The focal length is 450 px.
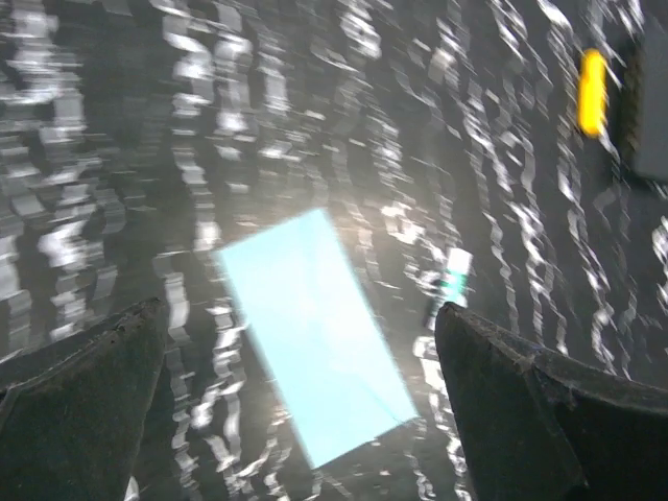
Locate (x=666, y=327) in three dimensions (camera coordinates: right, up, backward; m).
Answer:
(0.355, -0.082, -0.498)

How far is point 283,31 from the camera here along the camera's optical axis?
442mm

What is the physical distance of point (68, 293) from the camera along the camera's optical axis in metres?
0.38

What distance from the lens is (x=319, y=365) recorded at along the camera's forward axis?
0.42m

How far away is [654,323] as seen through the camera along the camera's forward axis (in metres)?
0.49

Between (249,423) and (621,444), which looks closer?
(621,444)

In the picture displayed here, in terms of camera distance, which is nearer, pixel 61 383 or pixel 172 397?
pixel 61 383

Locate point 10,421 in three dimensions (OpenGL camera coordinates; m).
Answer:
(-0.051, -0.027, -0.068)

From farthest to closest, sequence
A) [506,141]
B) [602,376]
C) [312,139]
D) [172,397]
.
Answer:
[506,141], [312,139], [172,397], [602,376]

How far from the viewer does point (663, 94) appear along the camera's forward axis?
1.607 feet

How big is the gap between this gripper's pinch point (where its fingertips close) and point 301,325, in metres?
0.28

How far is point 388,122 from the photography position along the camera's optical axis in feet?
1.49

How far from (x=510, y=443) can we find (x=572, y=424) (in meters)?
0.03

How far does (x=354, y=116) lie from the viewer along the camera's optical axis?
17.66 inches

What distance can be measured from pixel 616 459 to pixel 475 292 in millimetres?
406

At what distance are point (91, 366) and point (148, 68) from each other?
1.292ft

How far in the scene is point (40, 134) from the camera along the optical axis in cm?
39.0

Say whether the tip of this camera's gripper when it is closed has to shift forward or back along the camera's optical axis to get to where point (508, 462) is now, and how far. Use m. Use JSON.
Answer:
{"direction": "back", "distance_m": 0.050}

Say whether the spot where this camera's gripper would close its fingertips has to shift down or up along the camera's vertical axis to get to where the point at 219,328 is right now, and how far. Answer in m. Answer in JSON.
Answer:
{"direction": "down", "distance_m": 0.052}

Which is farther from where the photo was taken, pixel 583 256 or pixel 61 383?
pixel 583 256

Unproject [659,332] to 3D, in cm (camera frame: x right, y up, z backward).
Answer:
(34.6, -8.7, -49.5)

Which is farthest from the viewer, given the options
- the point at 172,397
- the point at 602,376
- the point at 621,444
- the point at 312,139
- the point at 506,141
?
the point at 506,141

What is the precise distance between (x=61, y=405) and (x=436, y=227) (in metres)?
0.41

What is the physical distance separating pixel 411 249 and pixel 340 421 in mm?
176

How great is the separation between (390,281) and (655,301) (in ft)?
0.97

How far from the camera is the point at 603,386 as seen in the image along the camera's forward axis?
0.270 feet

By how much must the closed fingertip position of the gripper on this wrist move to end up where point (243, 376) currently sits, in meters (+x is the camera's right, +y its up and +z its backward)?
(-0.071, -0.096, -0.259)
